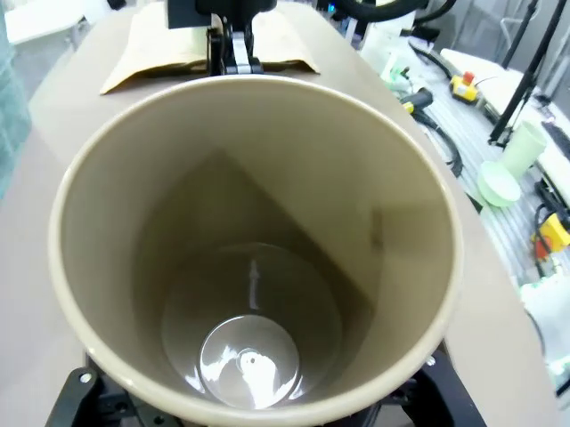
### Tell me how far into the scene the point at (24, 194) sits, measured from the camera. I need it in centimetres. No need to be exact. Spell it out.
Thirty centimetres.

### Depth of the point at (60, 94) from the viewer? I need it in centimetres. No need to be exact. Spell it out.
Forty-two centimetres.

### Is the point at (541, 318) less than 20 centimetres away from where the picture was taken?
No.

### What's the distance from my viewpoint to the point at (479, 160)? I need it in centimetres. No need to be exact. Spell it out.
Sixty-nine centimetres.

